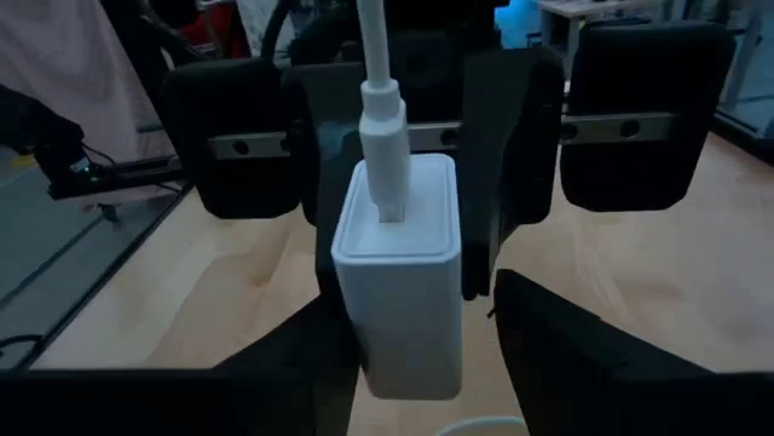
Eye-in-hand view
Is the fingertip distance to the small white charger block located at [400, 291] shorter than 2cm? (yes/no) no
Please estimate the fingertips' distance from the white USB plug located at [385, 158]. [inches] Estimated at 2.0in.
